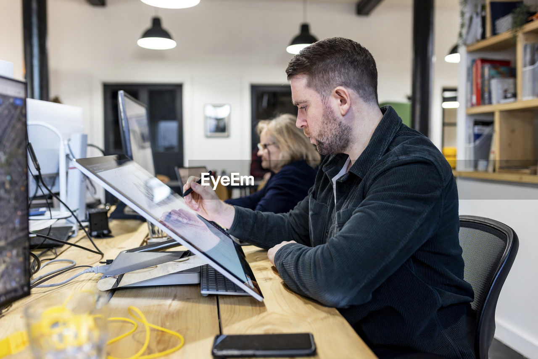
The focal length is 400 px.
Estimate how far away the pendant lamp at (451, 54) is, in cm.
482.0
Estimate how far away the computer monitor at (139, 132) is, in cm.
172.3
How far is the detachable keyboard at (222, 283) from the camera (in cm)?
84.9
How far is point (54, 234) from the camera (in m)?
1.354
